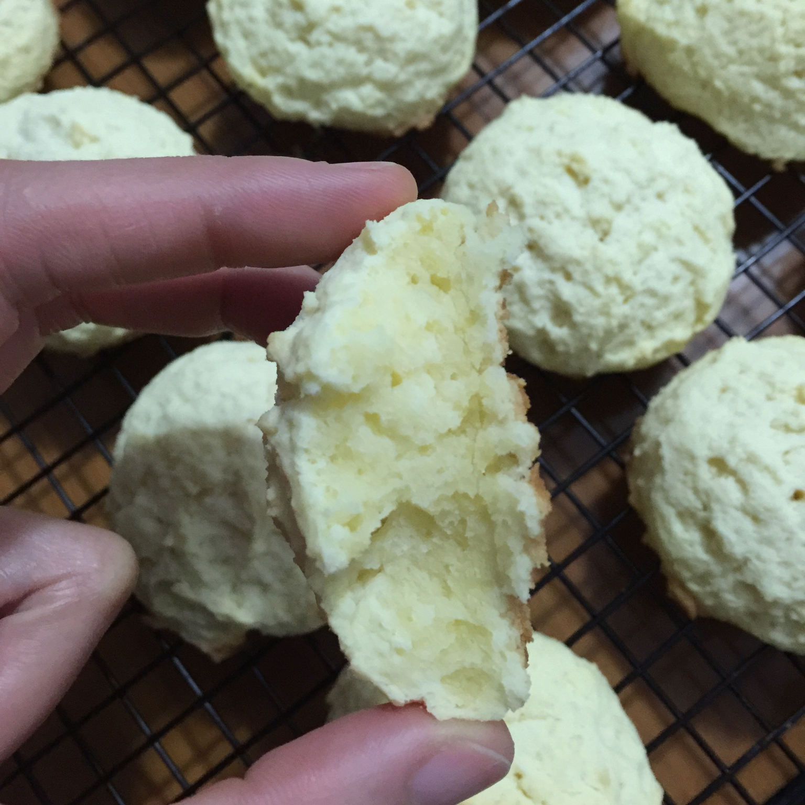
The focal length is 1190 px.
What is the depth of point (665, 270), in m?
0.264
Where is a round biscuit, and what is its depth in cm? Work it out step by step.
Position in the image: (602, 231)
Edges: (520, 98), (674, 352)
Span in the image = √((674 − 520)² + (352 − 98)²) = 297 px
Physical span ≈ 6.6 cm
Depth = focal length × physical span / span in the image = 1190 × 6.6 / 297 = 26.4 cm
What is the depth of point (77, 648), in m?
0.202
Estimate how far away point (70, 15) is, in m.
0.308
